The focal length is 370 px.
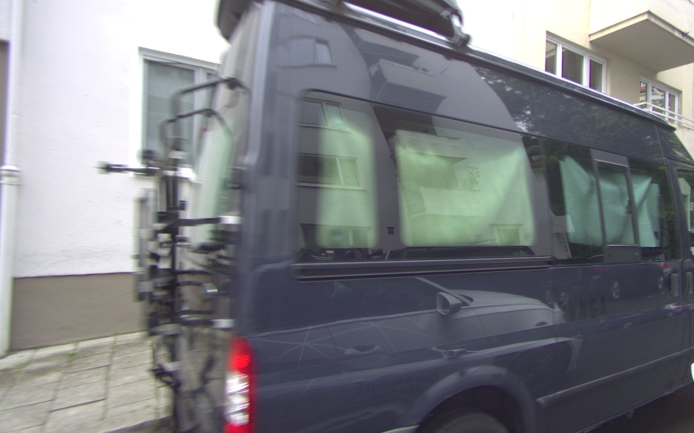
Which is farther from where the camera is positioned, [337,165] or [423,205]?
[423,205]

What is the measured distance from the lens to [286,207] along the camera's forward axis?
1.16m

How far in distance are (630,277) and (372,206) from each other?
182cm

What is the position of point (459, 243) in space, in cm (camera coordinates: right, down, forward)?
(47, 11, 154)

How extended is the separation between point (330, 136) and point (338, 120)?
194 millimetres

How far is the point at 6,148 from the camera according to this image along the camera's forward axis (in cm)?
384

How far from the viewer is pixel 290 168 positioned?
47.4 inches

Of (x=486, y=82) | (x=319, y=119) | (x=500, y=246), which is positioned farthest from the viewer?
(x=486, y=82)

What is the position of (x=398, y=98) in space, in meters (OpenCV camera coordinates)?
(0.22, -0.47, 1.53)

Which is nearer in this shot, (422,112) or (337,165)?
(337,165)

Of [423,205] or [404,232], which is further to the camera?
[423,205]

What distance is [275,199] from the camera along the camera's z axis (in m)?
1.15

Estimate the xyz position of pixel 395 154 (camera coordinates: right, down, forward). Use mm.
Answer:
(179, -224, 1380)

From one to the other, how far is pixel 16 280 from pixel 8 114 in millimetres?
1665

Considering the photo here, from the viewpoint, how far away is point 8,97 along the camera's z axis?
3837mm

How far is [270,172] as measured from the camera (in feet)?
3.75

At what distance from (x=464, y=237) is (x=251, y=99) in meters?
0.99

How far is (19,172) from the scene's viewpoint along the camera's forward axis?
3984mm

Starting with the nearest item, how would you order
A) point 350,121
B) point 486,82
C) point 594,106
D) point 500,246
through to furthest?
point 350,121
point 500,246
point 486,82
point 594,106

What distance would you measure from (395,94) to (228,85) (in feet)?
2.10

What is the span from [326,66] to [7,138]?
13.7 ft

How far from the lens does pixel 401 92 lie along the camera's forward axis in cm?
152

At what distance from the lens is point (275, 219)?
119 cm
